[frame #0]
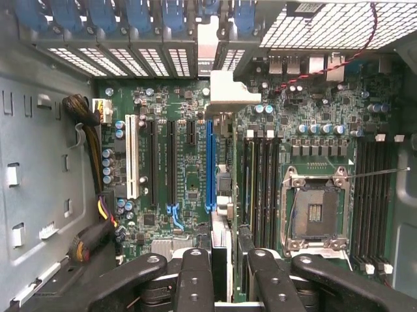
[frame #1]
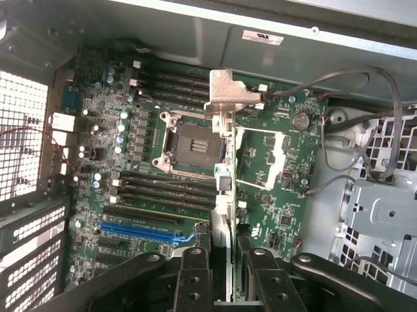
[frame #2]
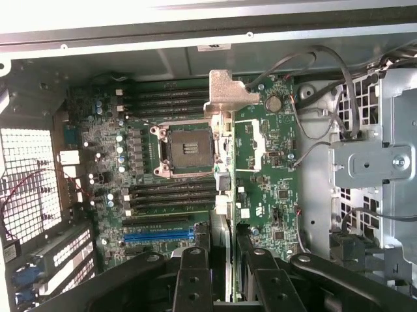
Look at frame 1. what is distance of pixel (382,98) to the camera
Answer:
11.6 inches
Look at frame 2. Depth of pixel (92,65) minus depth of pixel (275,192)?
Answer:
-3.5 inches
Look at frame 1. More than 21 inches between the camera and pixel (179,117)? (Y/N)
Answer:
N
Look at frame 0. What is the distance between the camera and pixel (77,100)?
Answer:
7.9 inches
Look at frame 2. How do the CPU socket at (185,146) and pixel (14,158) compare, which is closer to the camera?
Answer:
Pixel (14,158)
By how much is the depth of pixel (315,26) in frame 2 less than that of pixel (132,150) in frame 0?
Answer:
2.7 inches
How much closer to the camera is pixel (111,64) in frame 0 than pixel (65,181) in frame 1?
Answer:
3.7 inches
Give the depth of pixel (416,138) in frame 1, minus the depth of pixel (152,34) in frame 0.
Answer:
3.6 inches
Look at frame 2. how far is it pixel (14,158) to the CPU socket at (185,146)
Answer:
7.3 inches
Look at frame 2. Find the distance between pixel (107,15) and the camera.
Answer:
7.4 inches
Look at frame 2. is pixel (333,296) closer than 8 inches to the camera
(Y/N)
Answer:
Y
